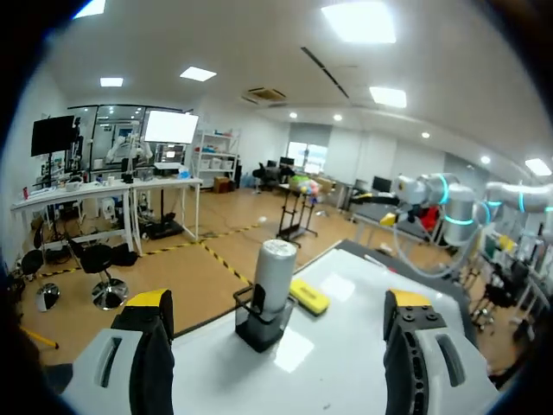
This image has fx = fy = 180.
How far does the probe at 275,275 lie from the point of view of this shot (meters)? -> 0.22
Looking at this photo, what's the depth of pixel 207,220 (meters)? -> 2.70
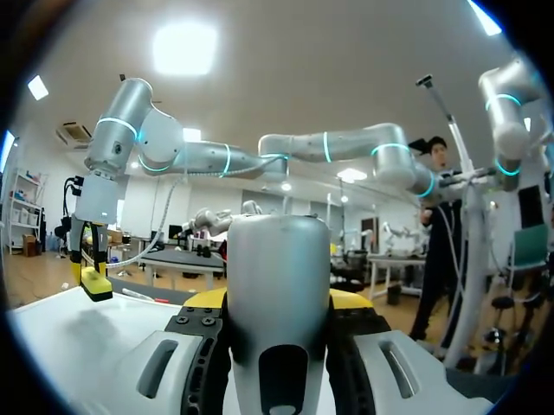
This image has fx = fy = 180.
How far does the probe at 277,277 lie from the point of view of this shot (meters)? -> 0.07
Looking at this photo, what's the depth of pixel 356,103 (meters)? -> 1.88
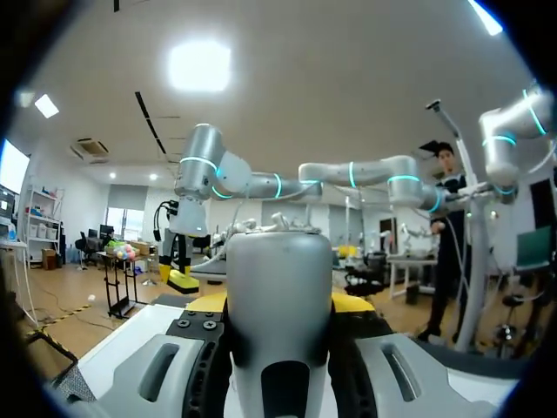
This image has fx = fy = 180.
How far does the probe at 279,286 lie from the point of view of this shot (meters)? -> 0.07
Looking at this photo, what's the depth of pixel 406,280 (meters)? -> 2.93
